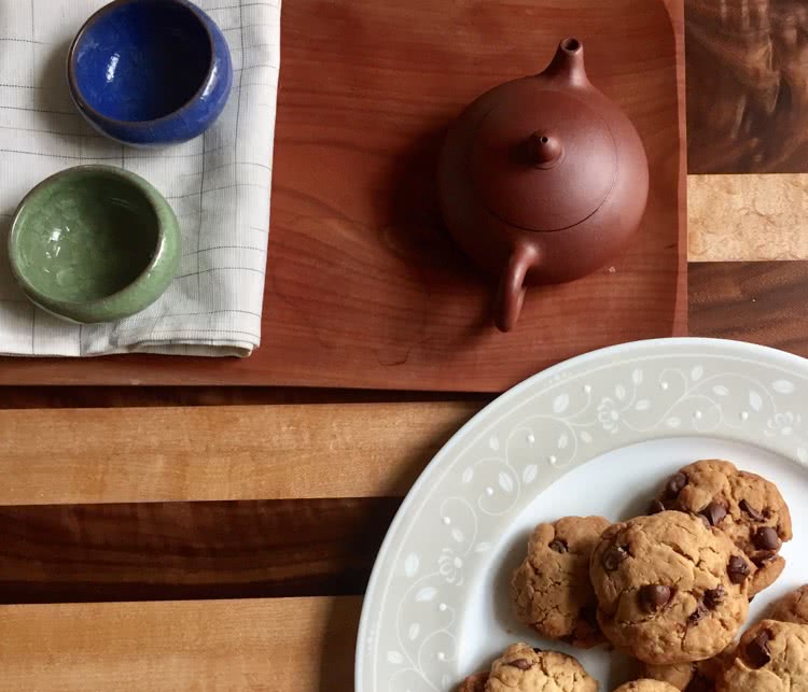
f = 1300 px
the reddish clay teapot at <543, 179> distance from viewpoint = 47.8 cm
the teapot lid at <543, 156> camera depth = 46.8 cm
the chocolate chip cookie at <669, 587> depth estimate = 47.7 cm
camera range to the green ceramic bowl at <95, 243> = 51.9 cm
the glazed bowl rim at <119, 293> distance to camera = 49.2 cm
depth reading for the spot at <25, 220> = 50.3 cm
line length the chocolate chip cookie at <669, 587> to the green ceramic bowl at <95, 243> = 25.8 cm
